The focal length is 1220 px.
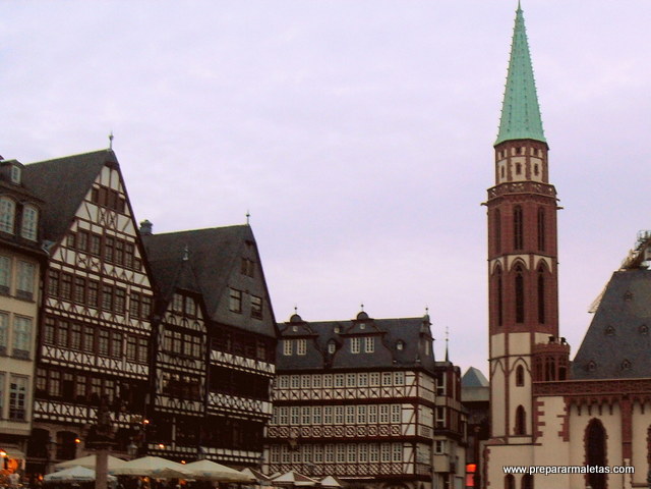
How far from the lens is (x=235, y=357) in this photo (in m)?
68.8

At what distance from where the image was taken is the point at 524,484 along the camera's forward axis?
78875mm

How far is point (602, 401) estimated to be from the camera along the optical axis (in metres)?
77.4

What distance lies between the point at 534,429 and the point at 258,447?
18918 millimetres

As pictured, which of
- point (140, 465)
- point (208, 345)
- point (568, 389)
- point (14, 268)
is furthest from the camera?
point (568, 389)

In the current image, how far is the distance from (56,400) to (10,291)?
5.61 m

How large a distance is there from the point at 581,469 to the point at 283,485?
2150 cm

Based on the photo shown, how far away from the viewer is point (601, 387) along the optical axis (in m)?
77.6

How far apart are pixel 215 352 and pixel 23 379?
15.5 m

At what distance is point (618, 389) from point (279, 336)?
21.9 metres

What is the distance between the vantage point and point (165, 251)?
7225 centimetres

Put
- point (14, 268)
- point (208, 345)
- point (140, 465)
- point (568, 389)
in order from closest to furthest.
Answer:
point (140, 465) < point (14, 268) < point (208, 345) < point (568, 389)

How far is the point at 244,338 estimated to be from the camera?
70.2 m

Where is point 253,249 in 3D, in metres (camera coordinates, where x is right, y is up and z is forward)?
(-4.27, -0.27, 72.75)

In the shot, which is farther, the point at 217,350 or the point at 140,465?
the point at 217,350

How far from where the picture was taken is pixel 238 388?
69250 mm

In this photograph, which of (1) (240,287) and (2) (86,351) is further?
(1) (240,287)

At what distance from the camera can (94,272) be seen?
191 feet

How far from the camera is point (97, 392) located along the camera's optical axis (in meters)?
57.7

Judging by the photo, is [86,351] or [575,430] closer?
[86,351]

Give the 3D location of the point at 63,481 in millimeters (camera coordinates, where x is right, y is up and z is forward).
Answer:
(-9603, -8671, 44750)

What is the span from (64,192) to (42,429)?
11.6 meters

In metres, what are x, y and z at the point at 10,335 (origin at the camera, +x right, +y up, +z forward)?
(-13.57, -3.92, 52.59)
